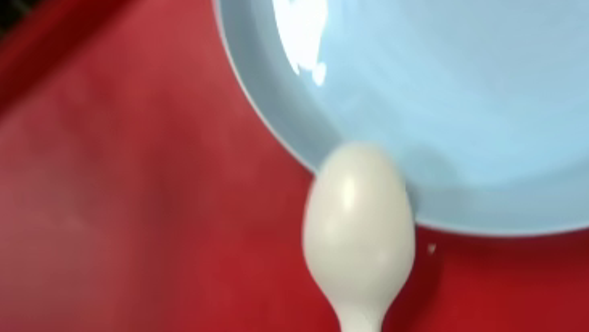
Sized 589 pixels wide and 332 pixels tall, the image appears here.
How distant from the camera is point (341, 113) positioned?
0.18 metres

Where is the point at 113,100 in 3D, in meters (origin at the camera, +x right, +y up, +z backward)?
(-0.074, 0.027, -0.213)

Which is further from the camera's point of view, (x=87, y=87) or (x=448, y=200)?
(x=87, y=87)

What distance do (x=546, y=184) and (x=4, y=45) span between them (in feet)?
0.73

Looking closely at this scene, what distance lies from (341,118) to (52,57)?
4.92 inches

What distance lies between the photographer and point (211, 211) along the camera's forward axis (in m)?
0.20

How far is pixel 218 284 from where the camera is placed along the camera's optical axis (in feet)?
0.64

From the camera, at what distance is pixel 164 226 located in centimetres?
20.1

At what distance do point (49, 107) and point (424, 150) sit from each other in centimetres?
15.5

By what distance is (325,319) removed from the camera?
0.18m

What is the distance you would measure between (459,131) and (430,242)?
0.04 m

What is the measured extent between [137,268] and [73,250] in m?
0.03

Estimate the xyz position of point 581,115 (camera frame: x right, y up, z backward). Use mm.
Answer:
(92, 16, -166)

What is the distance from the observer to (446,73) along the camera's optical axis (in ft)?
0.58

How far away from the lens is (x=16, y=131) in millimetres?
222

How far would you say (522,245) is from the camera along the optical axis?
171 mm

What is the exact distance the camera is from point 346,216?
15.8 centimetres

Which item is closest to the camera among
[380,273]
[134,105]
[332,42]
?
[380,273]

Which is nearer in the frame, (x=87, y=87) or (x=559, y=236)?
(x=559, y=236)

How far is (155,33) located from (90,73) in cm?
3.2

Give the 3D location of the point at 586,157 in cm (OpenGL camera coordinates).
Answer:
(9.2, 0.3, -16.3)

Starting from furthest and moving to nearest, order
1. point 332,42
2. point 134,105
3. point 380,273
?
point 134,105, point 332,42, point 380,273

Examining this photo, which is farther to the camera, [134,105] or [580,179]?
[134,105]
